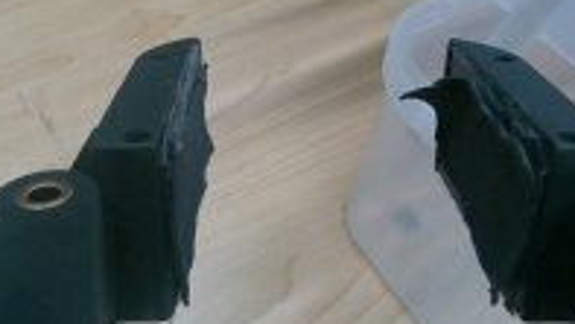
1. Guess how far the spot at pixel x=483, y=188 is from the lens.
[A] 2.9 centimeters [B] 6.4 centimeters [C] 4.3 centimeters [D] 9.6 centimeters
[D] 9.6 centimeters
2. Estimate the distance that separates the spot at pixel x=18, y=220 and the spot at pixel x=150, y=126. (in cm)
2.1 centimeters
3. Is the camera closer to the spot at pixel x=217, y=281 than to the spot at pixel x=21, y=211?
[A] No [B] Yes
[A] No
